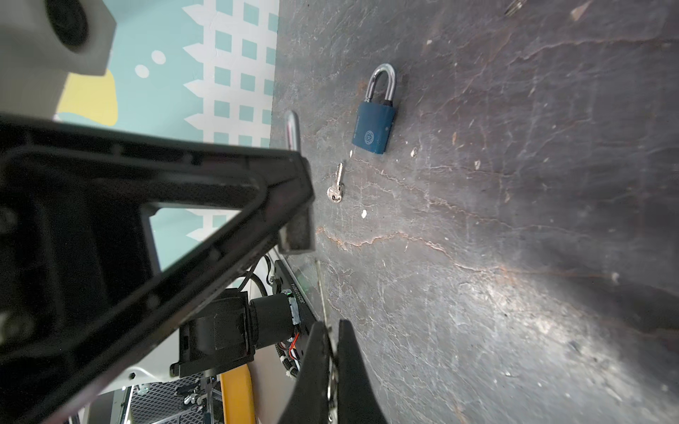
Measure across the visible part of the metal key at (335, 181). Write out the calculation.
True size ≈ 3.6 cm
Edges: (333, 202), (337, 167)
Apparent size = √((337 − 333)² + (202 − 167)²) = 35 px
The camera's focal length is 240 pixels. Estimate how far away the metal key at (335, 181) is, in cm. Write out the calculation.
Distance = focal length × true size ÷ apparent size = 240 × 3.6 ÷ 35 = 24.7 cm
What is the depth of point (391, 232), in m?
0.193
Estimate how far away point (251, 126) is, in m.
0.547
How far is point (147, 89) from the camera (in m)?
0.442
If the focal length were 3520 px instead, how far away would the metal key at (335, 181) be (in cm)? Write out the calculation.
Distance = focal length × true size ÷ apparent size = 3520 × 3.6 ÷ 35 = 362.1 cm
